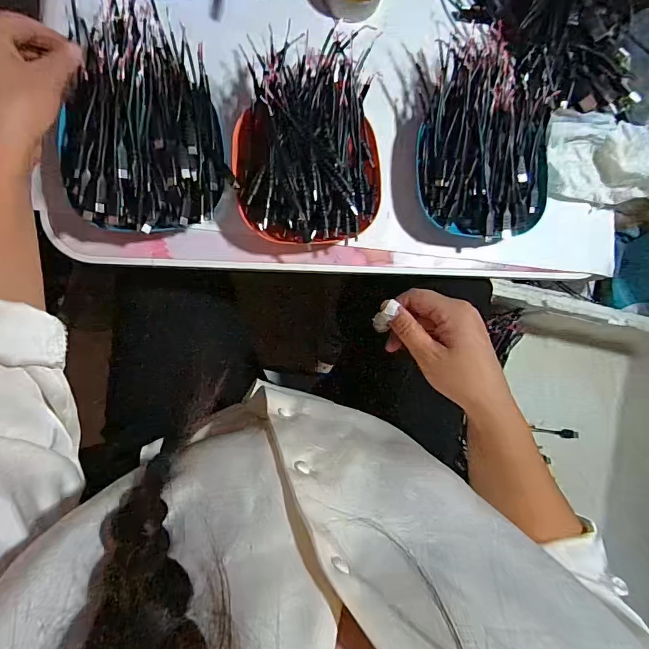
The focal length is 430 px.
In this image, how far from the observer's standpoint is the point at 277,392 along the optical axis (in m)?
0.386

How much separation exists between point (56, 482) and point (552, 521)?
39.3 centimetres

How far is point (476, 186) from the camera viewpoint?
422mm

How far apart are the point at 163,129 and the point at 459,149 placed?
10.82 inches

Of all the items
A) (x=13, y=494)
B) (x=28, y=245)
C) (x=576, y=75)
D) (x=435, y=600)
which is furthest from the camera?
(x=576, y=75)

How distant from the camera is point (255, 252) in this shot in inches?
16.46

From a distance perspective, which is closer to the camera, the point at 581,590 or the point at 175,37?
the point at 581,590

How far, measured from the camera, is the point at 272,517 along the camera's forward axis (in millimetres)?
256

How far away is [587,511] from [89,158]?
3.086 ft

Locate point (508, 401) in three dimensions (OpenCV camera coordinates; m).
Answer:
(0.152, 0.063, 0.360)

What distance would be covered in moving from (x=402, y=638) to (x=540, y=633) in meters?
0.083

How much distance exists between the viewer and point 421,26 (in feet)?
1.463

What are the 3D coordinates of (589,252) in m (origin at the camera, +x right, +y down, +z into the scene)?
(0.301, -0.083, 0.490)

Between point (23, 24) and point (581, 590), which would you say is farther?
point (23, 24)

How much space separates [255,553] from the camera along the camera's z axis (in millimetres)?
232

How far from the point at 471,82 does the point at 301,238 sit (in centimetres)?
22.0

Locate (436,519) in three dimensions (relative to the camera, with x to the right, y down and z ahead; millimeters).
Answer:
(73, 127, 287)

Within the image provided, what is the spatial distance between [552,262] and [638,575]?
0.574 meters

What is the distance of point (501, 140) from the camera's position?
1.348 ft

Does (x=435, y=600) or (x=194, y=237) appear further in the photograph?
(x=194, y=237)

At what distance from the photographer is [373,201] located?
1.333 ft

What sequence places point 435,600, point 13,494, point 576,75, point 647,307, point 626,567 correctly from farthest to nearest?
point 647,307 → point 626,567 → point 576,75 → point 13,494 → point 435,600

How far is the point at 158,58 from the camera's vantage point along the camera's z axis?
355 millimetres
